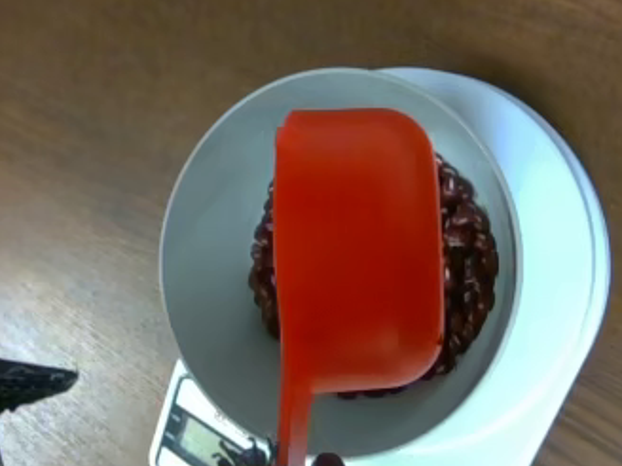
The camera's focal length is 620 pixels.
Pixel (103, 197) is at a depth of 33.9 cm.
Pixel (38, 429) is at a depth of 35.0 cm.
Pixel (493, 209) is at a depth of 19.4 cm.
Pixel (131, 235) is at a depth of 32.9 cm.
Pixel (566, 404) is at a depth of 23.5 cm.
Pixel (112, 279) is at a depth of 33.3 cm.
